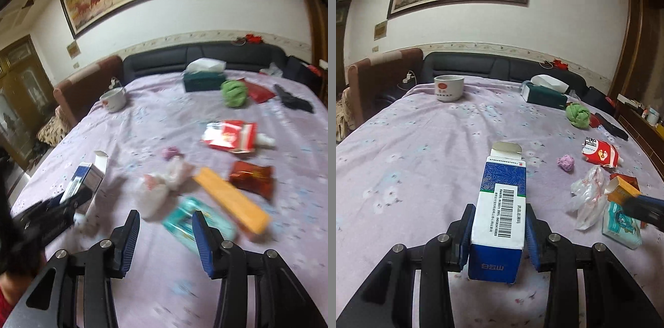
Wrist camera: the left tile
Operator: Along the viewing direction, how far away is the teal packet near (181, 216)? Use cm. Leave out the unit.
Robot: 17.7
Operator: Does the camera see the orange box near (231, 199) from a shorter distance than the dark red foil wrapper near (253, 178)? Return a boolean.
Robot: True
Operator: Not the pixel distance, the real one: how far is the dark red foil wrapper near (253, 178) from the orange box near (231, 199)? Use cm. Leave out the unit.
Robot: 5.3
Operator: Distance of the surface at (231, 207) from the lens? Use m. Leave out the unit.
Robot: 0.143
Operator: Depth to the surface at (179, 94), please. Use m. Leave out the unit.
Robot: 0.469
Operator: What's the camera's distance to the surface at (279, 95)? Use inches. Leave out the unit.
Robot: 13.2
